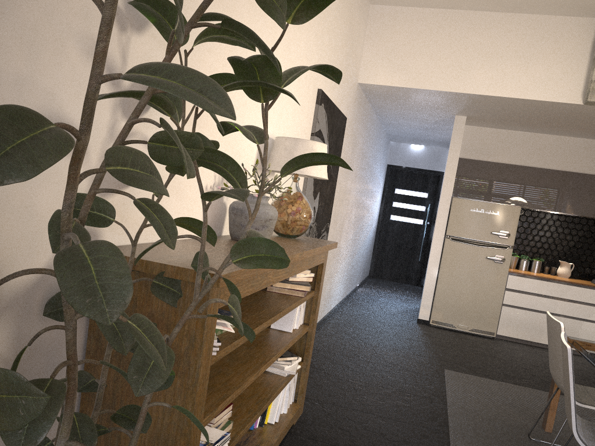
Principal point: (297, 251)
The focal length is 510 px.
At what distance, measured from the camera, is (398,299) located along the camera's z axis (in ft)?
27.4

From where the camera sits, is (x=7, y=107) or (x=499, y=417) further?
(x=499, y=417)

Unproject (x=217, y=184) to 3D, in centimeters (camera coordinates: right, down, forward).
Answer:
(-39, -32, 249)

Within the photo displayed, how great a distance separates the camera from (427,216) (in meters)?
10.0

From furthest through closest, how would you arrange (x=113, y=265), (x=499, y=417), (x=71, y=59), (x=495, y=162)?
(x=495, y=162)
(x=499, y=417)
(x=71, y=59)
(x=113, y=265)

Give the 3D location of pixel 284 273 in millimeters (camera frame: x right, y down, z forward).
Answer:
(-60, 101, 2362)

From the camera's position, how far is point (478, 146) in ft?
23.2

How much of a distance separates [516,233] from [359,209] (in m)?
2.17

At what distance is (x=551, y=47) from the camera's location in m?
5.09

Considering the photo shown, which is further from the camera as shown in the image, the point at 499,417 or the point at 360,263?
the point at 360,263

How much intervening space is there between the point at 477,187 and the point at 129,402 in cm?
605

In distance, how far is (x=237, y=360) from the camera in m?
2.45

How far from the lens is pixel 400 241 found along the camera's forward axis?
33.7 ft

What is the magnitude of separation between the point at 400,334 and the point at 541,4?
3679 mm

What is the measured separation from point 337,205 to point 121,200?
4072 mm

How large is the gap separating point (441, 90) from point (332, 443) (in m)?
3.87

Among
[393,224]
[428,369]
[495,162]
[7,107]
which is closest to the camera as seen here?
[7,107]

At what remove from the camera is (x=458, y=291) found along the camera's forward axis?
659 cm

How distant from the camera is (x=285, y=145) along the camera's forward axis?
2.95 meters

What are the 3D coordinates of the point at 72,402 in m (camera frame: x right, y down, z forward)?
(-0.37, 0.25, 0.85)

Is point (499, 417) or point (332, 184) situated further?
point (332, 184)

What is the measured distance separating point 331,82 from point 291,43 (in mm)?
1262

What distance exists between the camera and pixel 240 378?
2232mm
